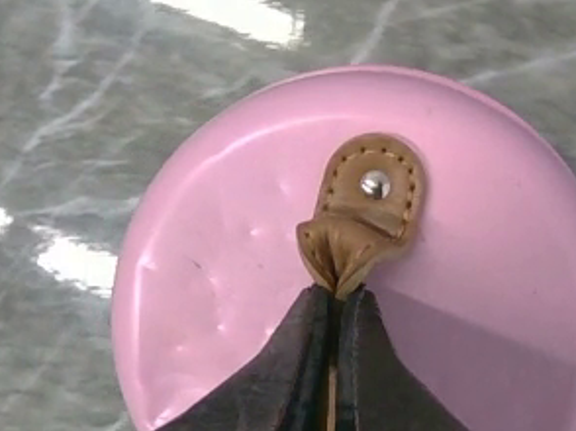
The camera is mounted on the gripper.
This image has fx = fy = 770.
**Measured from the camera, is the tan strap at pixel (361,218) farther than the surface at (398,406)? Answer yes or no.**
yes

**delta depth the pink lid at pixel (371,263) vs the surface at (322,371) (cm)?**
3.6

**I'd like the distance from the camera to the surface at (404,185). (in cm)**
14.6

**How far back is the surface at (24,14) relative to the surface at (263,243), as seen by the camera (cm)?**
16.8

